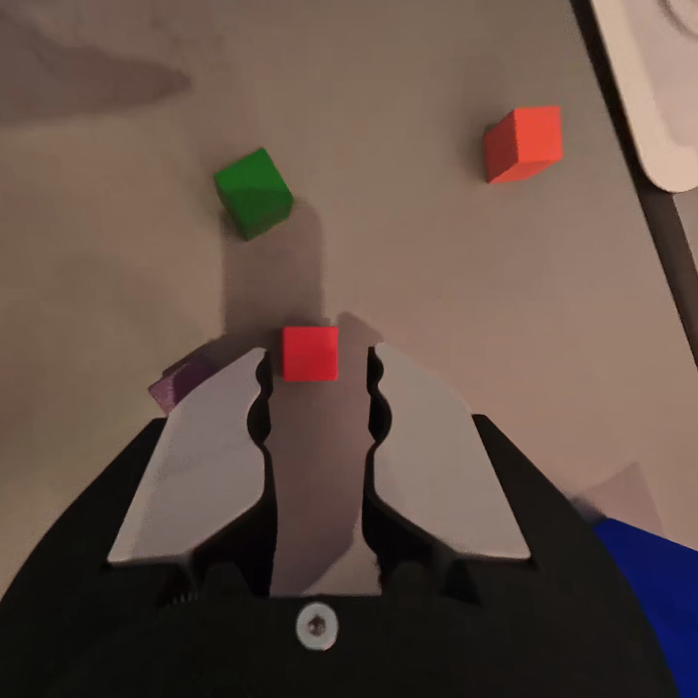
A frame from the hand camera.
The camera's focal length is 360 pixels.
Operator: Distance from camera: which is greater, the surface at (576,252) or the surface at (175,507)? Reply in plain English.
Robot: The surface at (576,252) lies farther out.
Operator: Distance from camera: which is greater, the surface at (177,530) or the surface at (544,338)? Reply in plain English.
Robot: The surface at (544,338) lies farther out.
Operator: Distance from camera: which is greater, the surface at (311,11) or the surface at (28,377)? Reply in plain English.
Robot: The surface at (311,11) lies farther out.
Operator: How far does the surface at (194,46) lie from the point of view of this shot? Reply in plain English.
Robot: About 6.9 in from the camera.
Operator: how far apart the surface at (28,377) and the surface at (544,338)
Reply in plain English.
Robot: 10.8 in or so.
Operator: The surface at (177,530) from the surface at (576,252), distance? Reply in plain English.
Robot: Somewhere around 10.0 in.
